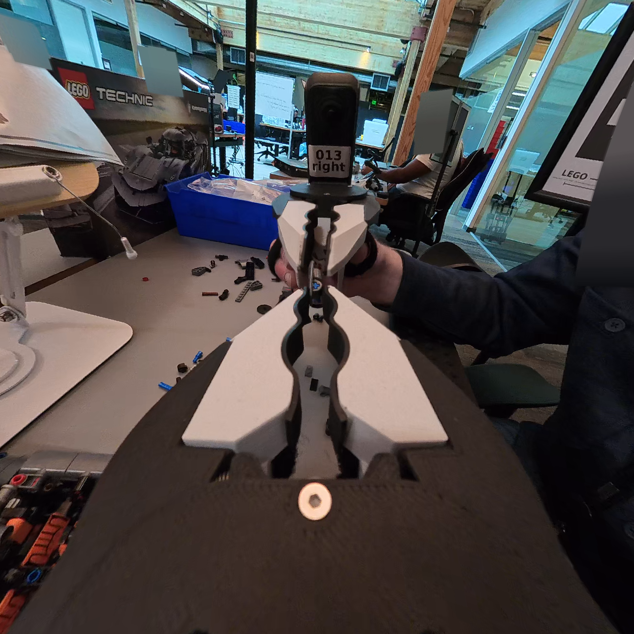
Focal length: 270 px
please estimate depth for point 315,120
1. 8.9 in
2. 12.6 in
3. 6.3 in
1
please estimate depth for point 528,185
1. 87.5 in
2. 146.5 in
2
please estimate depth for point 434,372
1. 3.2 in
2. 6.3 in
1
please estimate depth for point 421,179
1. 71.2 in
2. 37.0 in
1
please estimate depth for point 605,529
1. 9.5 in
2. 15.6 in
1
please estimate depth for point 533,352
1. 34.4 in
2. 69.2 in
2
